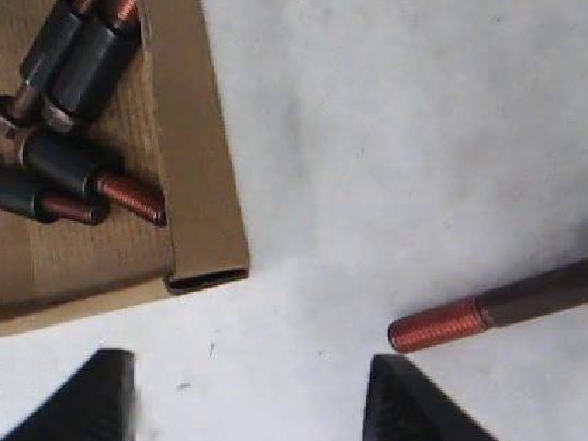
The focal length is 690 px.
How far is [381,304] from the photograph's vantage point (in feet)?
0.678

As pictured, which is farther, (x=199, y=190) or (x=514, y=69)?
(x=199, y=190)

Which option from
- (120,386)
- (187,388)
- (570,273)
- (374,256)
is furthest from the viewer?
(187,388)

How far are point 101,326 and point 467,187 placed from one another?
5.92 inches

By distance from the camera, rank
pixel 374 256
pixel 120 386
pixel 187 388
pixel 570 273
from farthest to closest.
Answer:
pixel 187 388 > pixel 374 256 > pixel 570 273 > pixel 120 386

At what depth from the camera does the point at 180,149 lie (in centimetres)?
20.8

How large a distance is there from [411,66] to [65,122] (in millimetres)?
127

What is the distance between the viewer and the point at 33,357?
0.287 m

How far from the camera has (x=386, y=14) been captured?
0.665 feet

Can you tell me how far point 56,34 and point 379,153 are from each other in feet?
0.418

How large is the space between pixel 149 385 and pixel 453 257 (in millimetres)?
124

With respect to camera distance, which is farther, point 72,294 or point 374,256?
point 72,294

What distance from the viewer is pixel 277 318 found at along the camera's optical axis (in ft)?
0.739

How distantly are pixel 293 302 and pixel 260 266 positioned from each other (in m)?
0.016

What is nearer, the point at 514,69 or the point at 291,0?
the point at 514,69

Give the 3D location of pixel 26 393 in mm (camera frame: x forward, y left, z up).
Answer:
(290, 114, -74)

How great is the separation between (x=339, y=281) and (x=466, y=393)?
0.047 metres

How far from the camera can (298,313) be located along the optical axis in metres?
0.221

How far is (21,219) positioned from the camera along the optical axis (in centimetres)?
28.6

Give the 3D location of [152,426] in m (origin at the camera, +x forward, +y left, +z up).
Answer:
(0.254, 0.052, -0.076)

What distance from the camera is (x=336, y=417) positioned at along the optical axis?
0.216 metres

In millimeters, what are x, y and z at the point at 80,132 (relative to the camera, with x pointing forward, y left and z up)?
(257, 80, 33)

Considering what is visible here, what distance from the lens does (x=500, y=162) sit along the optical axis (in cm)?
18.8
